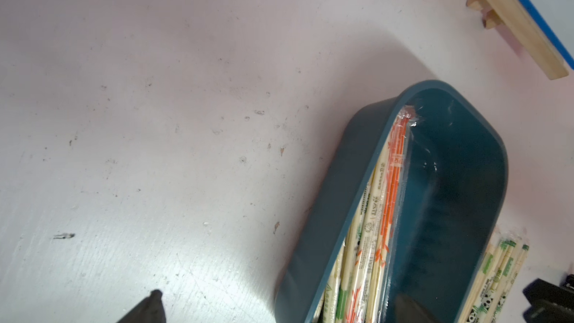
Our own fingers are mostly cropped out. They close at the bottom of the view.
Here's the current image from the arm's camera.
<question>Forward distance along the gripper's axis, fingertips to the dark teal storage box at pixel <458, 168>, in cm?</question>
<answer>17 centimetres ahead.</answer>
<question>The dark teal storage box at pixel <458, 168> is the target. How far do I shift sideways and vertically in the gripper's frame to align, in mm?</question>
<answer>The in-plane displacement from the gripper axis to the dark teal storage box at pixel <458, 168> amounts to 196 millimetres right and 26 millimetres down.</answer>
